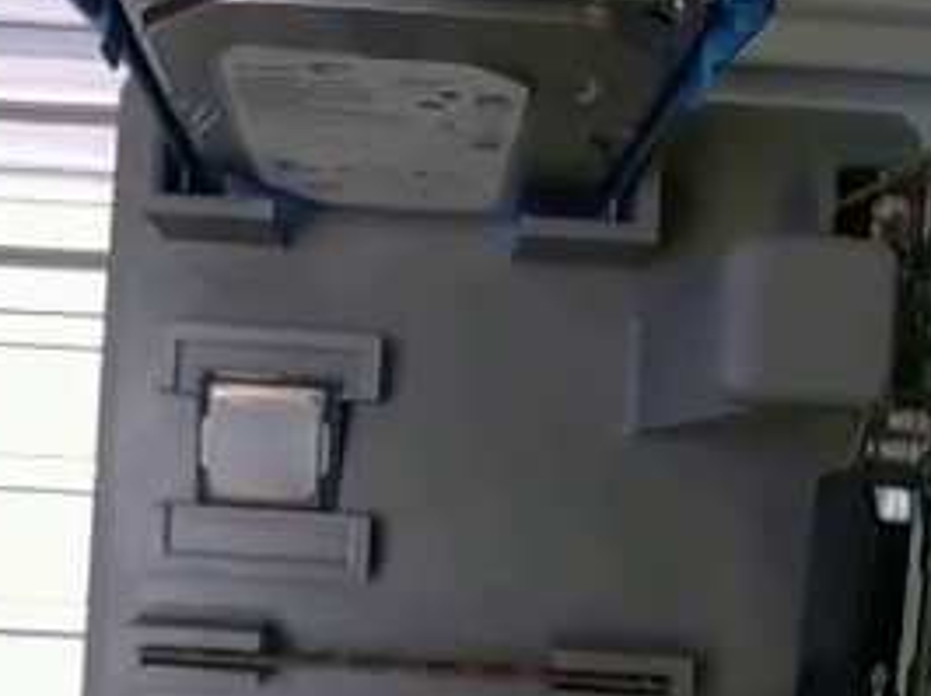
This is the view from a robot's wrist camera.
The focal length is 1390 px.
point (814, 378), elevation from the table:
0.143 m
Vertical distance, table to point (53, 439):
0.000 m
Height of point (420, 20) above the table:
0.145 m
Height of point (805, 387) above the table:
0.143 m
